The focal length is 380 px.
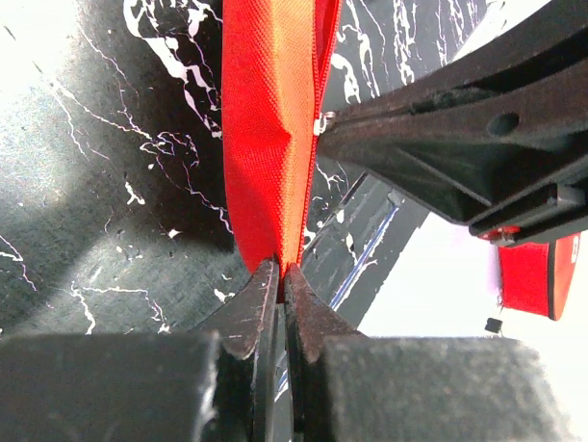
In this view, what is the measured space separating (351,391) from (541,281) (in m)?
0.84

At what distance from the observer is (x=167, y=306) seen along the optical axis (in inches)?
9.24

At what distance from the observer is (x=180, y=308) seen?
24.1 centimetres

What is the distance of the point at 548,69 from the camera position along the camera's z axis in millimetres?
127

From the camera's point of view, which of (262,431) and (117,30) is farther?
(117,30)

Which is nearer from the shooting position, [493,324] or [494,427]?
[494,427]

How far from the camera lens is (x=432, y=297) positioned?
539 mm

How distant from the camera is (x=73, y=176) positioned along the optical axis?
18.8cm

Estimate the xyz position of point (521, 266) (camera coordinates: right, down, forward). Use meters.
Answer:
(0.438, 0.087, 0.731)

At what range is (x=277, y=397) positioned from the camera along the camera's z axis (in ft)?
1.04

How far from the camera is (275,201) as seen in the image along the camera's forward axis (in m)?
0.13

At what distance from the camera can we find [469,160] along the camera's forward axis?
151 mm

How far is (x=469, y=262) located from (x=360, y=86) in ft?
1.35

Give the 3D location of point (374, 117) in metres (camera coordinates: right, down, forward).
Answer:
(0.034, -0.043, 0.159)

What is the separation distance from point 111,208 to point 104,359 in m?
0.19

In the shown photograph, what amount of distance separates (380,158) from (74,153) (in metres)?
0.15

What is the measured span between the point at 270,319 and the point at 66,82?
0.542 ft

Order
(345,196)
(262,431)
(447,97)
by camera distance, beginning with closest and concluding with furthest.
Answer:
(262,431), (447,97), (345,196)

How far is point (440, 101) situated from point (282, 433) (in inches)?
11.86

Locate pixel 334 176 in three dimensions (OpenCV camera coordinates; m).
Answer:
(0.036, -0.040, 0.343)

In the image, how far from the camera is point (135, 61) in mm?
204

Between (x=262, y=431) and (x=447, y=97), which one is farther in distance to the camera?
(x=447, y=97)

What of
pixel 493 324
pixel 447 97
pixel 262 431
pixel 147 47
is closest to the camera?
pixel 262 431
